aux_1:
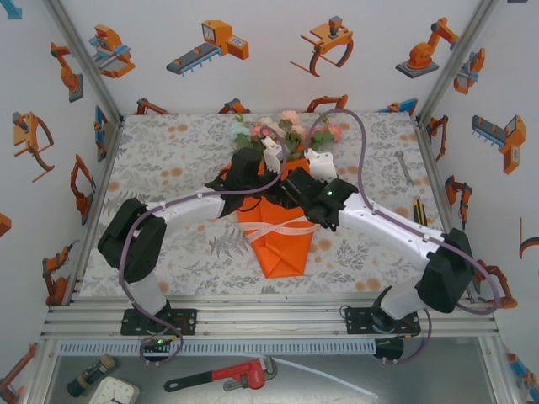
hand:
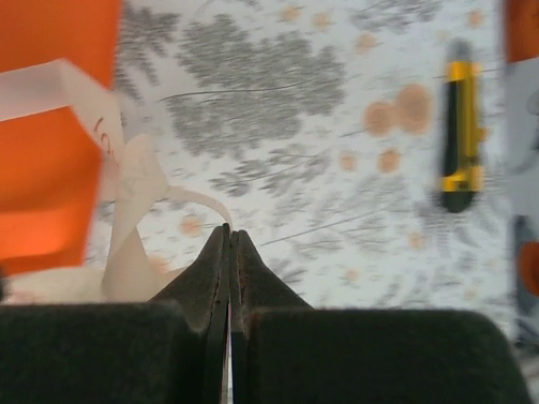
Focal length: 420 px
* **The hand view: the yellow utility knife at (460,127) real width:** 3.7 centimetres.
